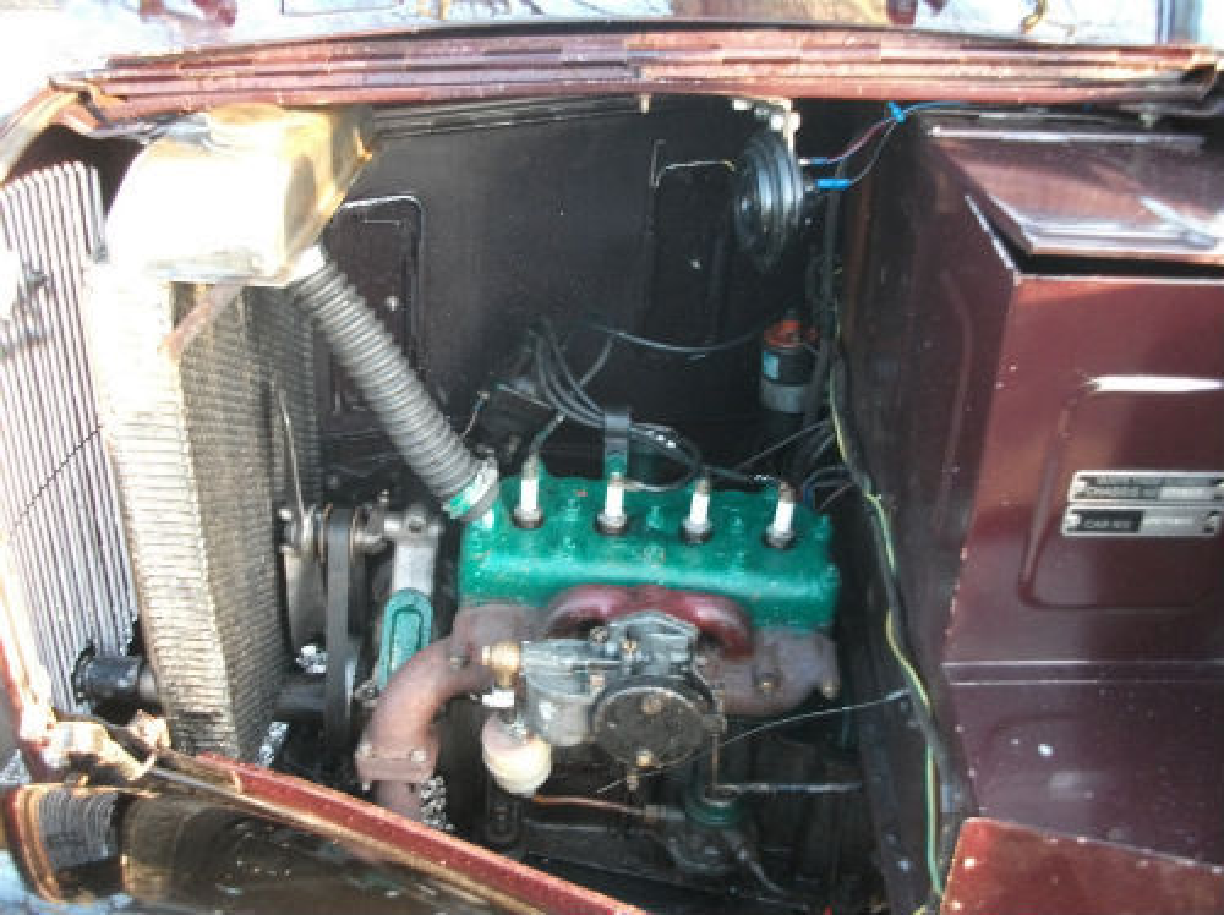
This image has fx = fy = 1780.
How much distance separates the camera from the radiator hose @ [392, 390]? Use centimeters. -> approximately 177 cm
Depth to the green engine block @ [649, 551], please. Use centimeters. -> approximately 185 cm
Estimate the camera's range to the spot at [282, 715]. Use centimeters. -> approximately 193 cm
